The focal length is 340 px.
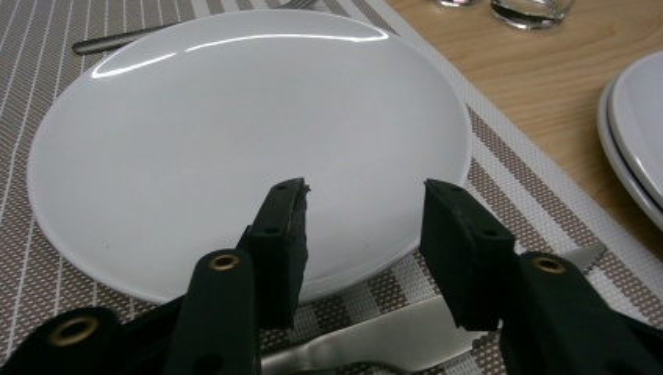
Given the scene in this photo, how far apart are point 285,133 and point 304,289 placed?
89 mm

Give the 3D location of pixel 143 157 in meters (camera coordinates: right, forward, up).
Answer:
(-0.090, 0.161, 0.015)

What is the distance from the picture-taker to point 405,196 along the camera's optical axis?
0.481 feet

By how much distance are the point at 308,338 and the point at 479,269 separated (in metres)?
0.065

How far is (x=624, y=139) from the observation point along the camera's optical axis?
0.486ft

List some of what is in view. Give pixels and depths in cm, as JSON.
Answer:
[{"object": "plate", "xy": [241, 133], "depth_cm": 17.3}, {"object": "knife", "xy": [376, 344], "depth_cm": 11.2}]

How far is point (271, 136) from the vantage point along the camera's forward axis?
172 mm

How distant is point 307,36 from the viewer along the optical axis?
22.0 cm

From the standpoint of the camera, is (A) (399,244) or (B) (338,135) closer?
(A) (399,244)

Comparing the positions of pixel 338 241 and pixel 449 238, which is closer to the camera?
pixel 449 238

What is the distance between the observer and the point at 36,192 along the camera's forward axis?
5.13 inches

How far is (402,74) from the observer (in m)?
0.197

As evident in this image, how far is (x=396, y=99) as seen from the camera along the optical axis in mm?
189

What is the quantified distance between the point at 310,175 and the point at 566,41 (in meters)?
0.230

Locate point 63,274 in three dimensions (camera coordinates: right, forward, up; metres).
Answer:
(-0.104, 0.130, -0.034)

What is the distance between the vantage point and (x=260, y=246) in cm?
7.2

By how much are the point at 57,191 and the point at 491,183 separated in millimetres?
190

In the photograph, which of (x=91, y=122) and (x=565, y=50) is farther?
(x=565, y=50)
